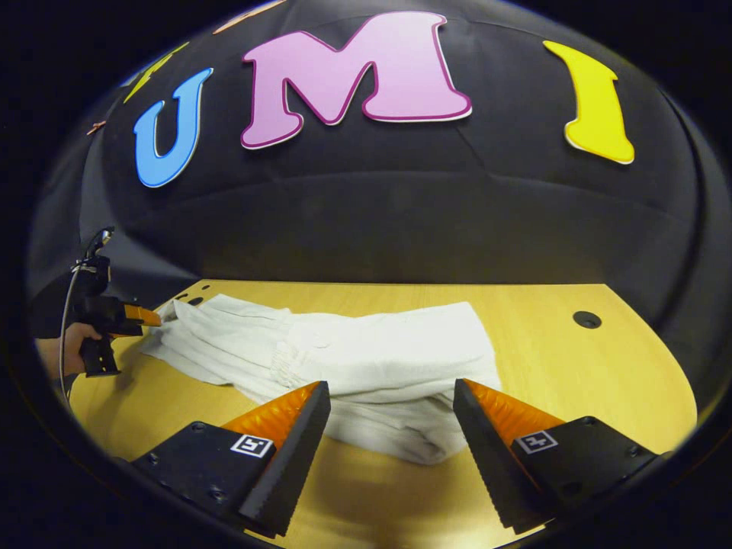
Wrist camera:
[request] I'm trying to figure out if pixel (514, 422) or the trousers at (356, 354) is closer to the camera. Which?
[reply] pixel (514, 422)
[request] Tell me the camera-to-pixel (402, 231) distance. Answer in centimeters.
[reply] 39.7 cm
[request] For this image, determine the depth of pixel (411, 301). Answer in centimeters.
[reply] 42.6 cm
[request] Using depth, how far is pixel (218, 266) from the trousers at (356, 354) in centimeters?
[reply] 53.1 cm
